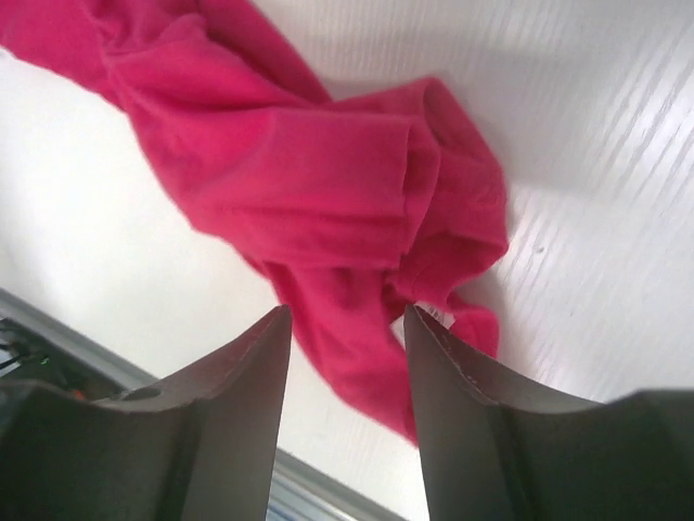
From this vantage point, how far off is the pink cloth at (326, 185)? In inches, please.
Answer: About 7.1 inches.
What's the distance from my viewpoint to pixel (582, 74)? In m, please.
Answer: It's 0.163 meters away.
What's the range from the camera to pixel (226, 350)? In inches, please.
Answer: That's 3.9 inches.
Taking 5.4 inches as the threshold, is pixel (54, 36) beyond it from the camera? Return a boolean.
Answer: true
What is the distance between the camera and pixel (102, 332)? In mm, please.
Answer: That's 426 millimeters.
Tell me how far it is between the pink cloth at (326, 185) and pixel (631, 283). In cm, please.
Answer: Best guess: 14.4 centimeters.
